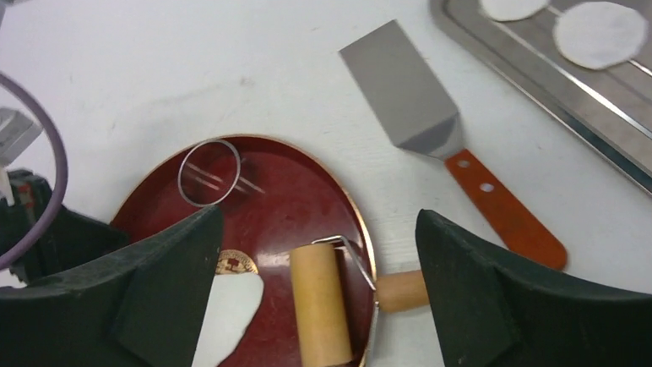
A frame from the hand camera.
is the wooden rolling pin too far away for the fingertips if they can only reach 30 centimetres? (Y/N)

N.

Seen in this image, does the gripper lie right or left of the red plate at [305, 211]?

right

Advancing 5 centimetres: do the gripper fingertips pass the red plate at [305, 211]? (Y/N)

N.

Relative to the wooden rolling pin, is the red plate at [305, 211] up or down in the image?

up

